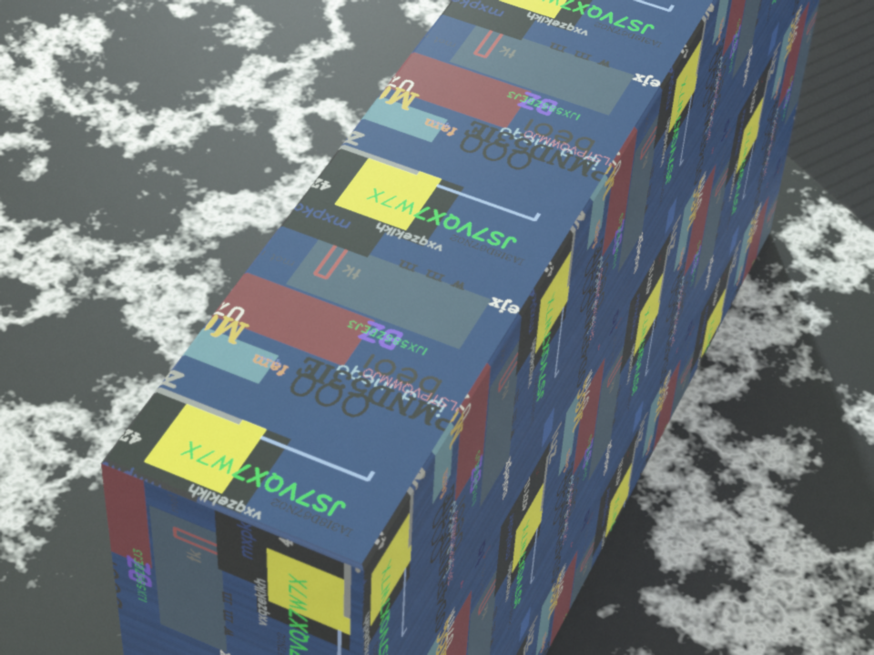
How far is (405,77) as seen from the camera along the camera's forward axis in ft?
1.594

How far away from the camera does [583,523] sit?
584mm

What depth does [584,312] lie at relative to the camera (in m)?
0.493

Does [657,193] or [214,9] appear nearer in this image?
[657,193]

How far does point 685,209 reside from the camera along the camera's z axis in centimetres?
56.4

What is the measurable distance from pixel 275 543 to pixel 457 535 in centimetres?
6.2

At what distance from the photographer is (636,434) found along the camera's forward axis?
0.614 metres

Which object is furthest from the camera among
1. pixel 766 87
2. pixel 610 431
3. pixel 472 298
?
pixel 766 87

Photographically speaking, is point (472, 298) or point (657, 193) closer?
point (472, 298)

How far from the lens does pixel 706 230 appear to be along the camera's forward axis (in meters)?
0.605

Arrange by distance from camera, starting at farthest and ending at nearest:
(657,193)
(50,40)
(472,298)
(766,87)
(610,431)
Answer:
1. (50,40)
2. (766,87)
3. (610,431)
4. (657,193)
5. (472,298)

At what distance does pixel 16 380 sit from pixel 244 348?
0.823 ft

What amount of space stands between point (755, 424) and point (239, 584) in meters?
0.281

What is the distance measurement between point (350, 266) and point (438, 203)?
0.086ft

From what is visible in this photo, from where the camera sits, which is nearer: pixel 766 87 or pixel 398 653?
pixel 398 653

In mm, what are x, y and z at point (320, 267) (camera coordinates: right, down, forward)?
(-24, -12, 445)

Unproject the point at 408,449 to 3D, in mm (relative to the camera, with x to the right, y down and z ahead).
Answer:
(-5, 23, 413)

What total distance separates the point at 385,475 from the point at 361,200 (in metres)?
0.074

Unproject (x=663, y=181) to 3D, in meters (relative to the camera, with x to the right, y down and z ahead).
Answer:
(0.055, -0.035, 0.524)

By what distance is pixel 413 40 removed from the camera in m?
0.779

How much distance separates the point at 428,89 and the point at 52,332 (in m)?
0.233

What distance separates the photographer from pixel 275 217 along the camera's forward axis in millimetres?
715

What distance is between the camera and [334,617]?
1.343 ft
